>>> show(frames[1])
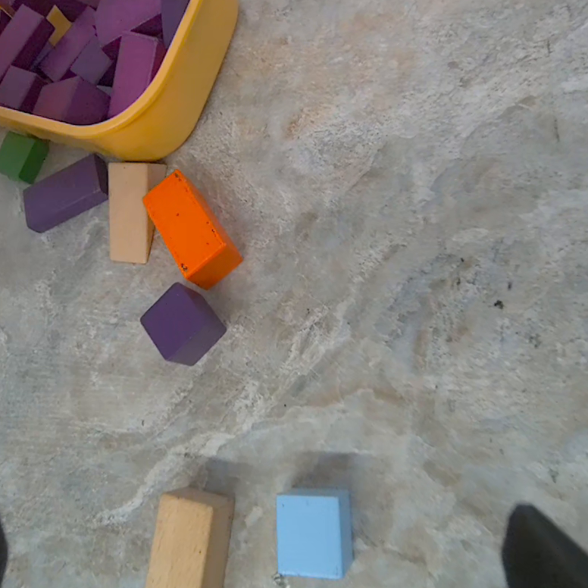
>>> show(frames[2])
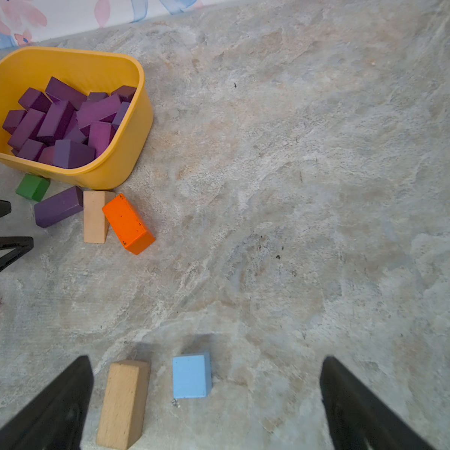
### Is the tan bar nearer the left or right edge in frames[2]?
Left.

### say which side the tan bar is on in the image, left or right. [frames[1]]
Left.

